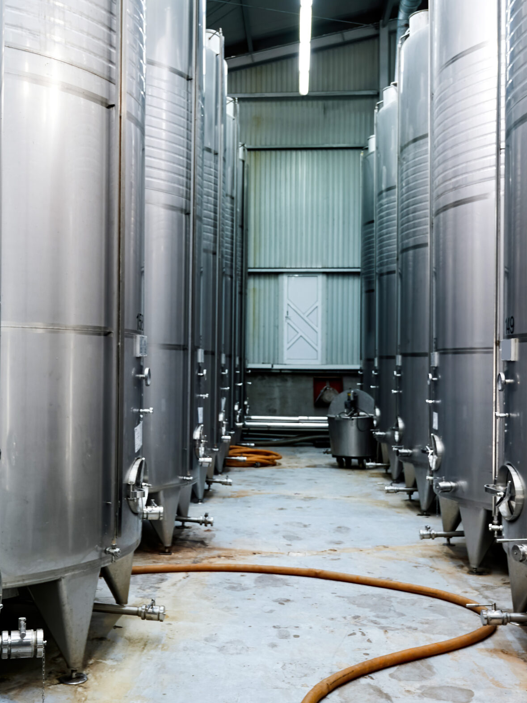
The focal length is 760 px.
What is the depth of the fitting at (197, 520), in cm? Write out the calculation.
Opposite edges: (175, 519), (213, 519)
True span ≈ 35.2 cm
Apparent span = 213 - 175 = 38 px
Depth = focal length × true span / apparent span = 760 × 35.2 / 38 = 704.0 cm
